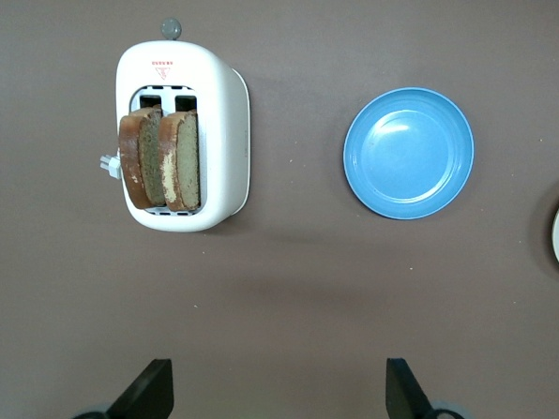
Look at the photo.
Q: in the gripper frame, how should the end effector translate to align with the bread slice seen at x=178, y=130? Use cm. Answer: left: 11.6 cm; up: 14.3 cm
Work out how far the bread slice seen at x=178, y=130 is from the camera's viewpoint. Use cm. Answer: 36.7 cm
